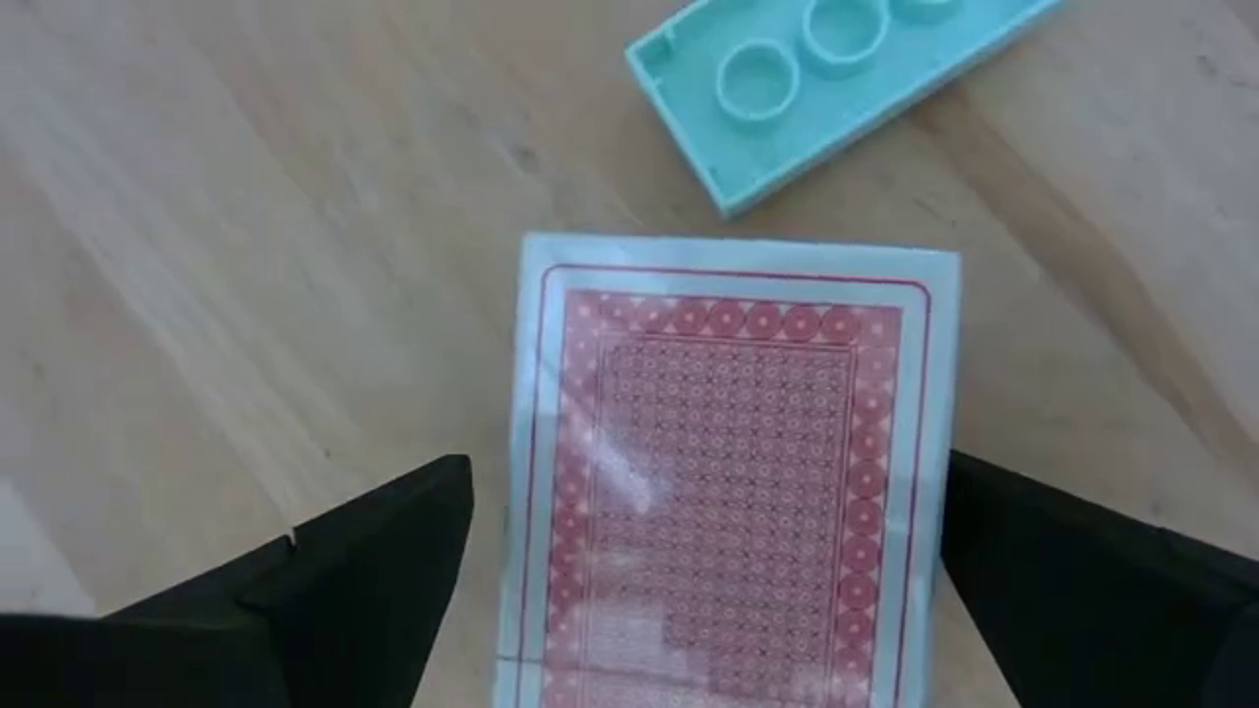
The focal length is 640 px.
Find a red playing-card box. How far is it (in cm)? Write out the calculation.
Position in the image: (736, 362)
Opposite edges: (513, 465), (941, 493)
Apparent span = sqrt((941 - 513)^2 + (493 - 465)^2) = 429 px
Real span ≈ 6.2 cm
Distance from the camera = focal length * real span / apparent span = 640 * 6.2 / 429 = 9.2 cm
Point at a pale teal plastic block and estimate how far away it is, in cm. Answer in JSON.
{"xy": [776, 77], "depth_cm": 9.8}
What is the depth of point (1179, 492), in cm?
10.1
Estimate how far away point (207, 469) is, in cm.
12.6
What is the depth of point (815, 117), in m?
0.099
